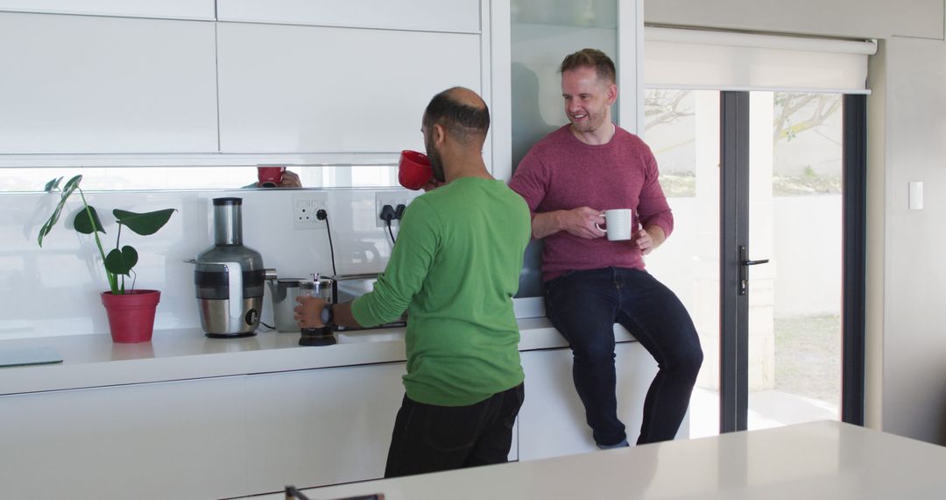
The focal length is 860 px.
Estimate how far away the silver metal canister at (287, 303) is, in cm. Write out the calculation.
Opposite edges: (270, 300), (333, 300)
Physical size ≈ 19.5 cm
Size in pixels = 333 - 270 = 63 px
Distance from the camera = focal length × physical size / size in pixels = 860 × 19.5 / 63 = 266.2 cm
